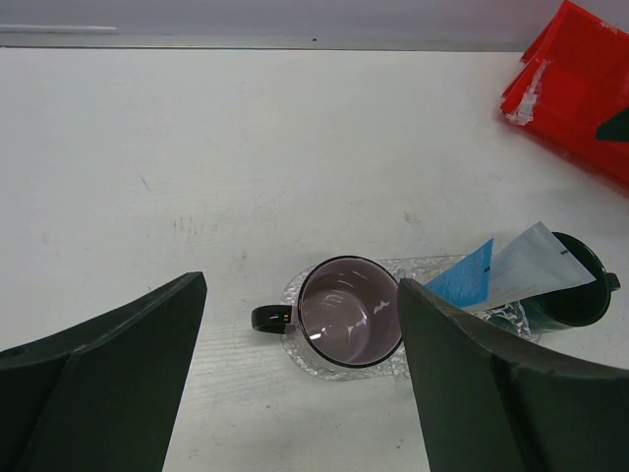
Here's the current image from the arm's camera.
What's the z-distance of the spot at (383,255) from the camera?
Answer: I'd say 16.7 inches.
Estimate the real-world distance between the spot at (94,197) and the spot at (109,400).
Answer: Around 14.6 inches.
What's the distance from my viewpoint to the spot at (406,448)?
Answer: Depth: 13.9 inches.
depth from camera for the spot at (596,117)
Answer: Depth: 19.4 inches.
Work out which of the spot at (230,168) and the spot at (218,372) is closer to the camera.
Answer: Looks like the spot at (218,372).
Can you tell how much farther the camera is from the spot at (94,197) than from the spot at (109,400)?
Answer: 12.3 inches, approximately.
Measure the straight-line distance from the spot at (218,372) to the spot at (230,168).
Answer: It's about 8.5 inches.
